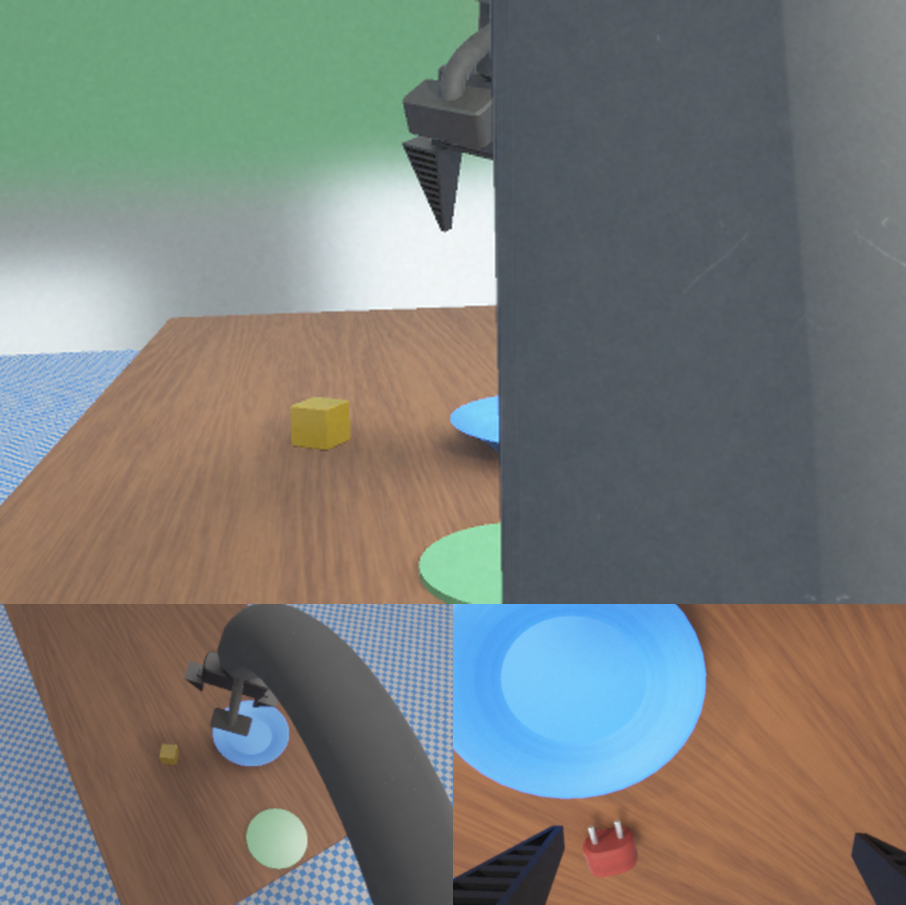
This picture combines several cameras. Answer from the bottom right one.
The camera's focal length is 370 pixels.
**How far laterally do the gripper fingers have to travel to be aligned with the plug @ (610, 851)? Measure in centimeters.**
About 5.6 centimeters to the left.

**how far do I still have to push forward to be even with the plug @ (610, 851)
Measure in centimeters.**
Estimated 13.1 centimeters.

